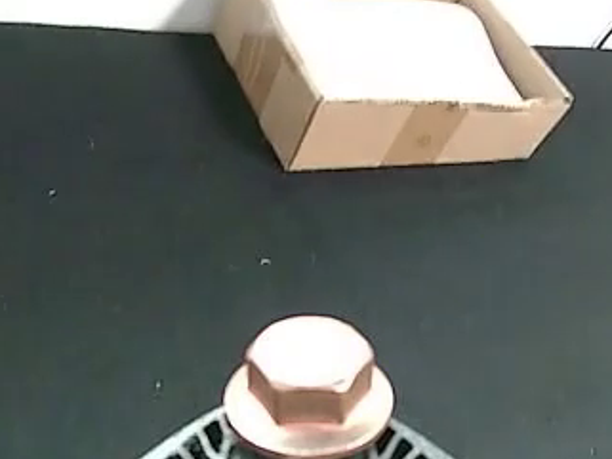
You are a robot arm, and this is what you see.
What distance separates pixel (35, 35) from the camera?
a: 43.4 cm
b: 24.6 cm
a
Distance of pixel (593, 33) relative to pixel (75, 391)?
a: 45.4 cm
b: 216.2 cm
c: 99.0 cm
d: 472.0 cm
a
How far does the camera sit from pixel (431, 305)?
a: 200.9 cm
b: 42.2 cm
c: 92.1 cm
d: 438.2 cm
b
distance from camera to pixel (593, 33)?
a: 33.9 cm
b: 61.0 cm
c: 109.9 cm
b
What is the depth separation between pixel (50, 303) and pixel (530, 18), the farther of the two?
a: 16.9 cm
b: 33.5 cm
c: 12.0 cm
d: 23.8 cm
d
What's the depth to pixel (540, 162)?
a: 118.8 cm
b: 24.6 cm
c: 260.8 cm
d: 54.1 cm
d
